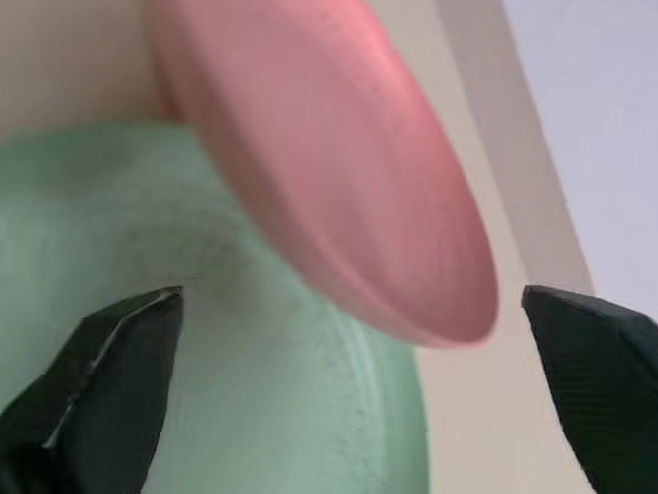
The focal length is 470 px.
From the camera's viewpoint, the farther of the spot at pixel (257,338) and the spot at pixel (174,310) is the spot at pixel (257,338).
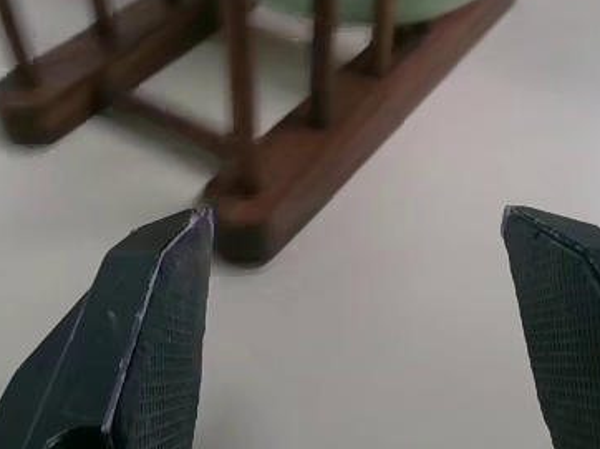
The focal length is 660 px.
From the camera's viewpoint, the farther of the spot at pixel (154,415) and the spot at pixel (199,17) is the spot at pixel (199,17).
